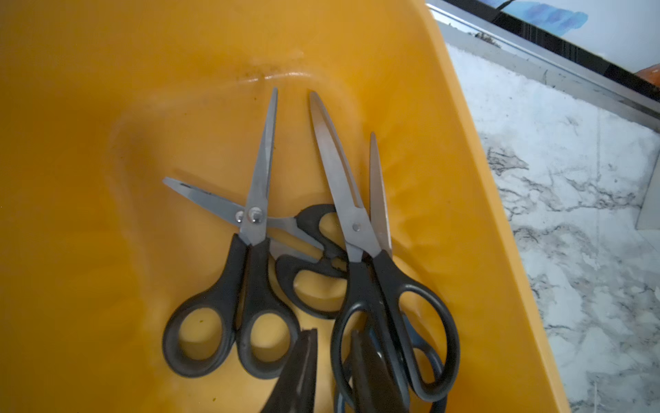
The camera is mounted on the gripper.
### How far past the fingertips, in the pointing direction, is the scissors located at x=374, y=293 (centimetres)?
2.4

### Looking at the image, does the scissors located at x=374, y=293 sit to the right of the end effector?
Yes.

